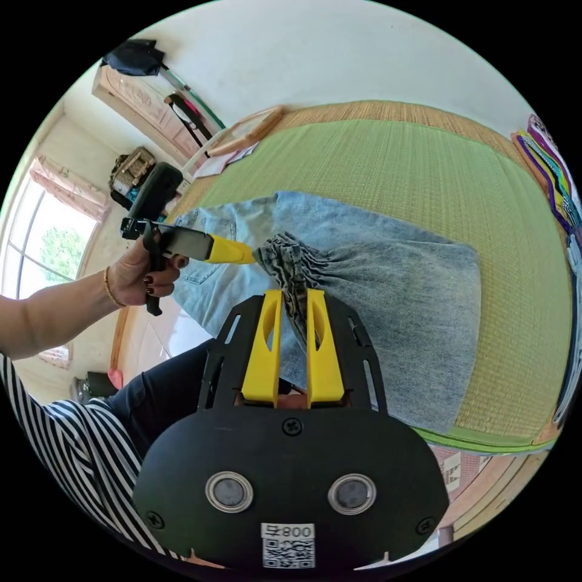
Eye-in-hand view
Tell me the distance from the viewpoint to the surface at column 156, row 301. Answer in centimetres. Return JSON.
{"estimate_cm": 18.0}
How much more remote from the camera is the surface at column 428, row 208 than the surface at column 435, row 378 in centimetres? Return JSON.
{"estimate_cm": 6.9}
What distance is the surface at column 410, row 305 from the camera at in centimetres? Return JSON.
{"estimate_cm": 17.1}
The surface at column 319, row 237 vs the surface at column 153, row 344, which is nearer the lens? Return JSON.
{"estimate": "surface at column 319, row 237"}
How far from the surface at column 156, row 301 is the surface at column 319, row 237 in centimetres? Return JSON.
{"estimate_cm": 24.9}
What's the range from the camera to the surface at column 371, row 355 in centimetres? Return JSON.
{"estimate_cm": 7.3}
